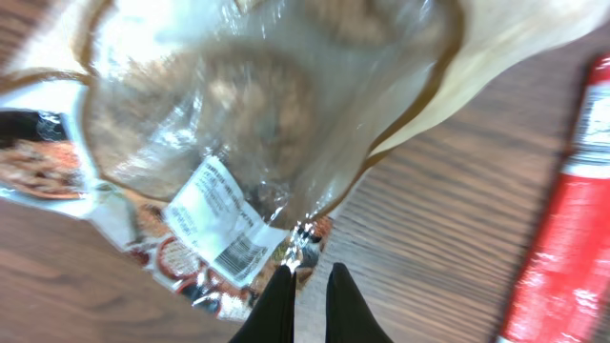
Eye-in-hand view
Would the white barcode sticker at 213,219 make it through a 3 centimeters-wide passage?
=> Nope.
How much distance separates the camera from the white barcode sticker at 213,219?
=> Approximately 5.0 inches.
